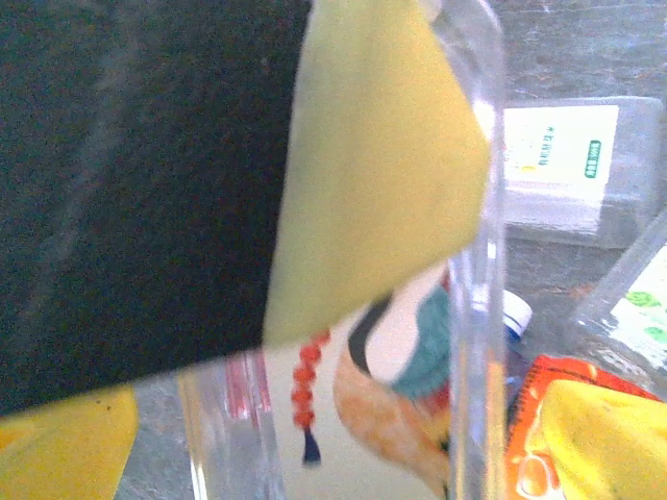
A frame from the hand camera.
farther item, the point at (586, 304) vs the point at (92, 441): the point at (586, 304)
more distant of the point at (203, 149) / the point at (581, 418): the point at (581, 418)
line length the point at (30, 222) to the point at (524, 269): 28.6 cm
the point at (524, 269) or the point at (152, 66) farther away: the point at (524, 269)
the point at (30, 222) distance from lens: 2.9 cm
